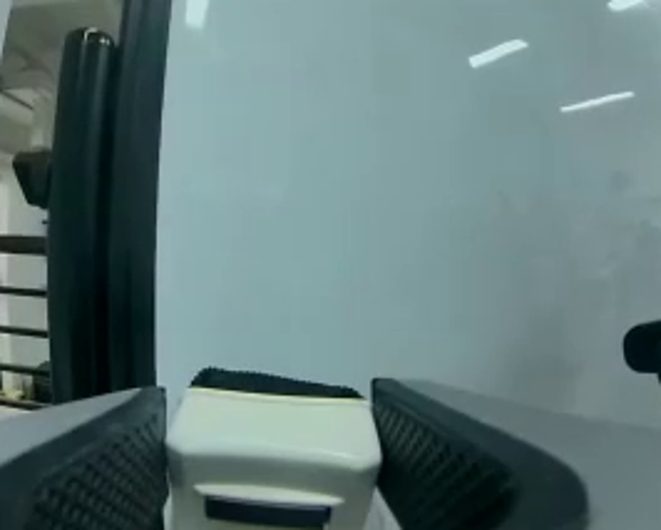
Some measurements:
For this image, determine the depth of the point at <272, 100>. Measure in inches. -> 5.5in
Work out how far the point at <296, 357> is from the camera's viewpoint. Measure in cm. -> 15.7cm
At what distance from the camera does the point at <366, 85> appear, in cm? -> 15.3cm
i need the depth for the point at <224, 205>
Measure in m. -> 0.139m
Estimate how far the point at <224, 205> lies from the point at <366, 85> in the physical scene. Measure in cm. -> 8.1cm
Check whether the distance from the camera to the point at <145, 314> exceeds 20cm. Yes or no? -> no
